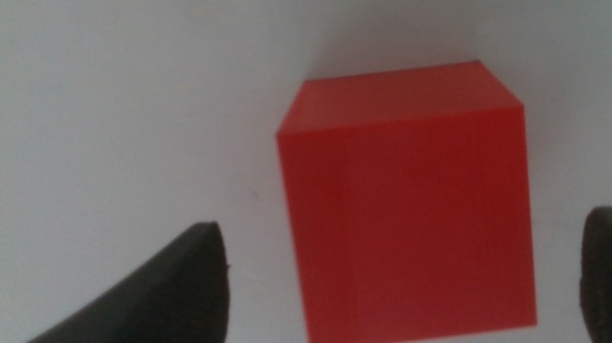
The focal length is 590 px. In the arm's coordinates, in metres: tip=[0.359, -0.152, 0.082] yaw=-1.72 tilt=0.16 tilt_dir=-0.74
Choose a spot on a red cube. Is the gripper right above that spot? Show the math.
Red cube: pixel (407, 199)
Going straight down, the gripper lands at: (408, 252)
Gap right in the image ≈ 0.000 m
Gap up in the image ≈ 0.012 m
Image right, in the arm's axes = (cos(yaw), sin(yaw)) = (cos(-1.72), sin(-1.72)) = (-0.149, -0.989)
Image up, in the arm's axes = (-sin(yaw), cos(yaw)) = (0.989, -0.149)
Move = gap right × image right + gap up × image up = 0.000 × (-0.149, -0.989) + 0.012 × (0.989, -0.149) = (0.012, -0.002) m
New position = tip + move = (0.359, -0.152) + (0.012, -0.002) = (0.371, -0.154) m
Length of the move = √(0.012² + (-0.002)²) = 0.012 m
Lined up (within 0.02 m)? 0.012 < 0.02, so yes
